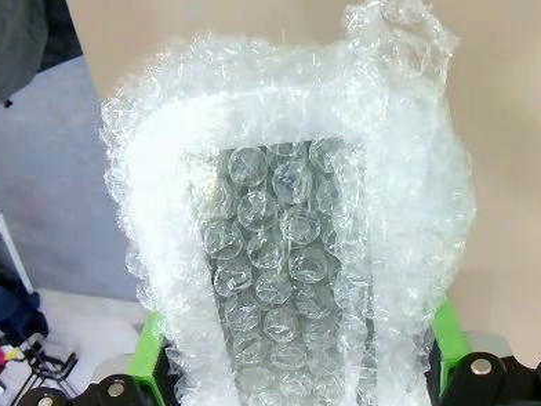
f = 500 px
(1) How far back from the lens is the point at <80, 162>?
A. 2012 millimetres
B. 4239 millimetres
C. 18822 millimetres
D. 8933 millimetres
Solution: A
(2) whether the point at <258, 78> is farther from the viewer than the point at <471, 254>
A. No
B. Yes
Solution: A
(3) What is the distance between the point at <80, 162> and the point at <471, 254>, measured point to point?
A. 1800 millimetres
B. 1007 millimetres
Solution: A
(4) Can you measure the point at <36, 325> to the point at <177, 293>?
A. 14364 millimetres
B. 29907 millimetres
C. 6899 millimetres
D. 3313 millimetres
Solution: D
